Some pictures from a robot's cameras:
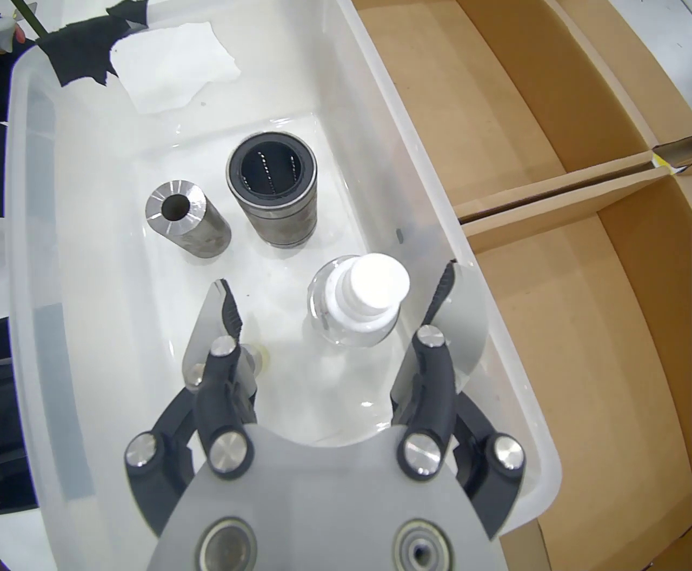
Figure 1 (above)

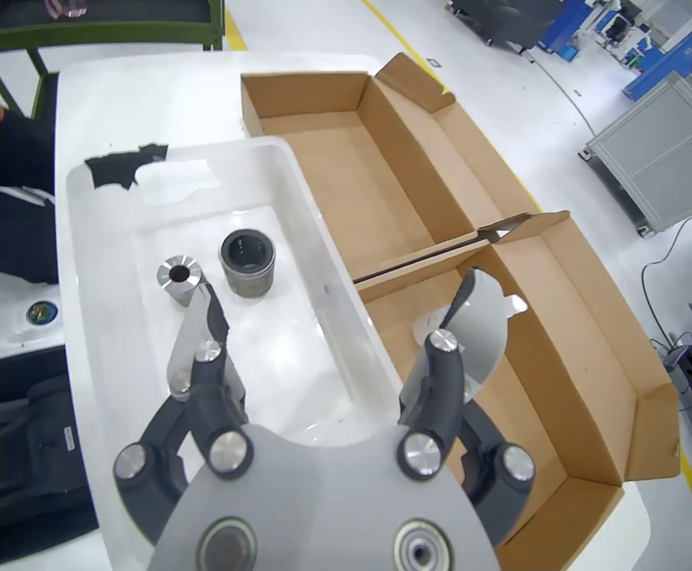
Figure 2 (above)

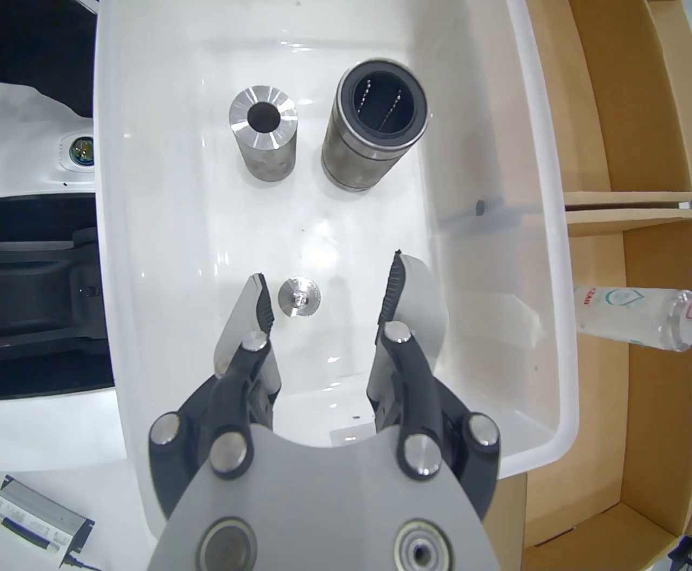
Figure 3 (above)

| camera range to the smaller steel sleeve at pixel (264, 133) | 150 mm |
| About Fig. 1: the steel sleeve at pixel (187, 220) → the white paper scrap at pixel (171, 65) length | 106 mm |
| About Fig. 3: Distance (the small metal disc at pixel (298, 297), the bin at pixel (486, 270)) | 127 mm |
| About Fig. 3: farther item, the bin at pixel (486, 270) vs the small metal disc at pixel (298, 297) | The small metal disc |
